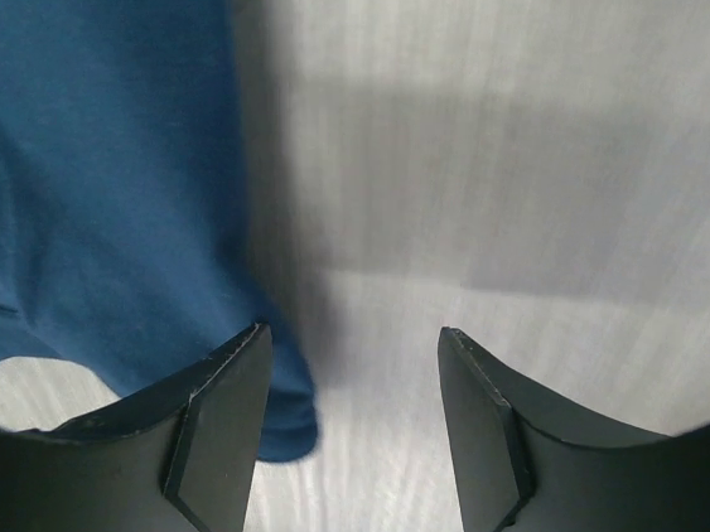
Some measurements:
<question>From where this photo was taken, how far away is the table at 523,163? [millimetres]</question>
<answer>It's roughly 137mm from the lens.</answer>
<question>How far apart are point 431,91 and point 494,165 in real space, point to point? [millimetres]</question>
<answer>roughly 28mm</answer>
